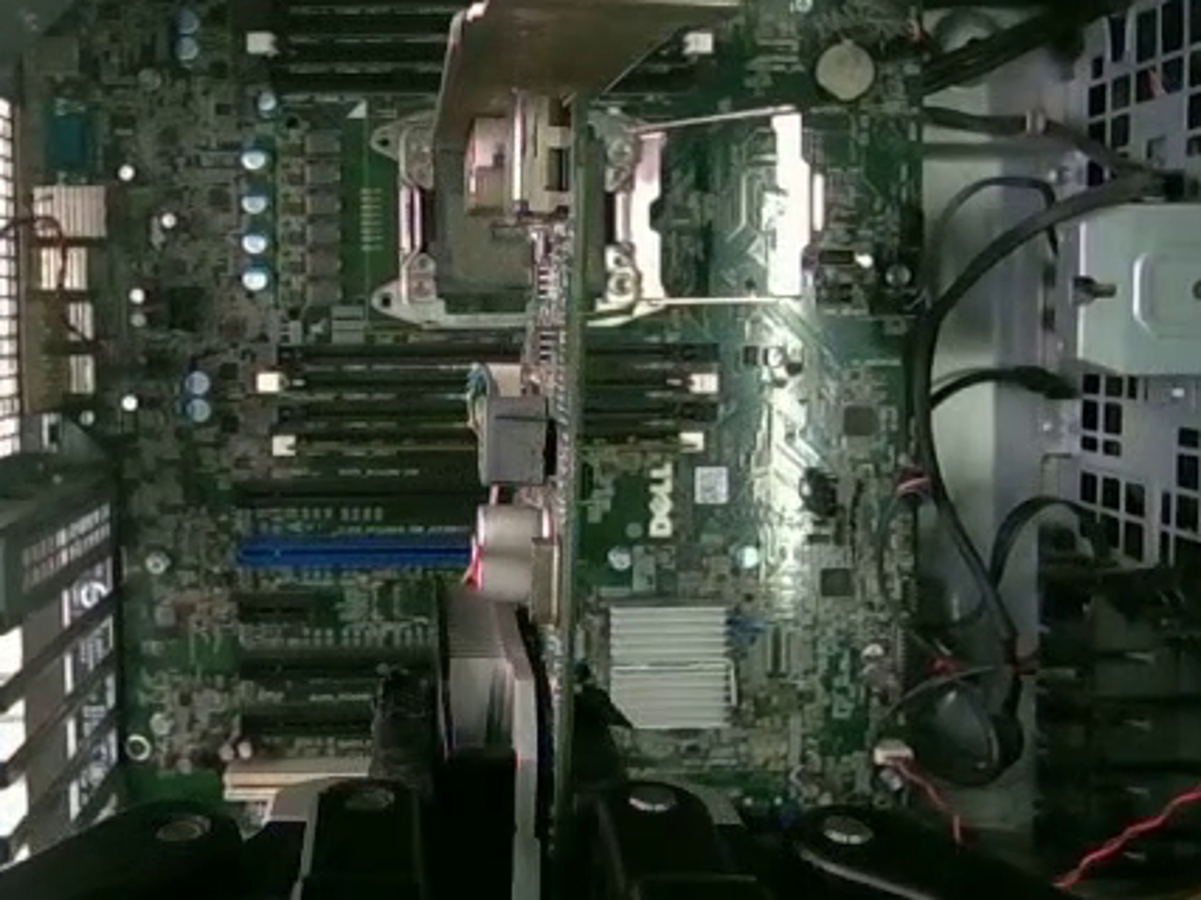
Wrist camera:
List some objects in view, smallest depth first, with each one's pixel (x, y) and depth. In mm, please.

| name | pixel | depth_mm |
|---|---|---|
| black cable | [1123, 189] | 316 |
| black cable | [1022, 516] | 377 |
| silver heatsink | [670, 667] | 393 |
| black cable | [974, 60] | 398 |
| black cable | [1025, 127] | 401 |
| black cable | [1039, 381] | 402 |

